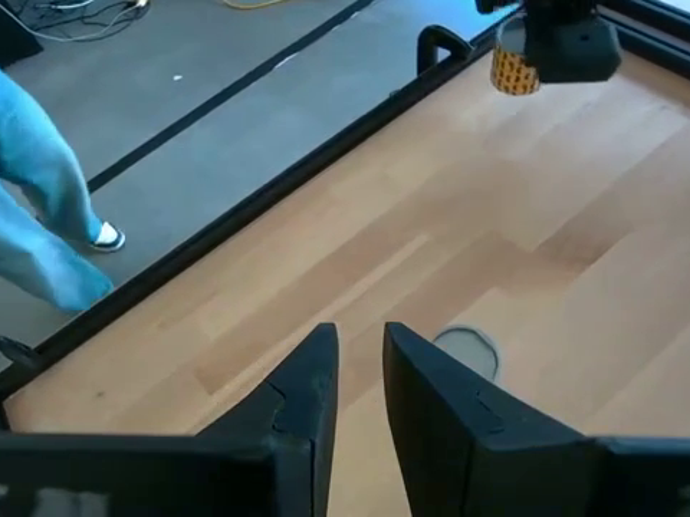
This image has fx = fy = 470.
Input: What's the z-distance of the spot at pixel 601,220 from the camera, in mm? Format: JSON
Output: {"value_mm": 503}
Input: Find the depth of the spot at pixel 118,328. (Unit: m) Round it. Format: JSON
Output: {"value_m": 0.51}
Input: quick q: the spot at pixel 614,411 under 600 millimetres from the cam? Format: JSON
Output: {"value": true}
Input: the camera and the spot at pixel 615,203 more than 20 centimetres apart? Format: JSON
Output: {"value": true}
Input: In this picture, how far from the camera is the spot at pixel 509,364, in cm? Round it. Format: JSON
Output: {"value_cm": 44}
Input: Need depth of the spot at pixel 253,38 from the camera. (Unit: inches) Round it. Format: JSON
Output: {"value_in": 84}
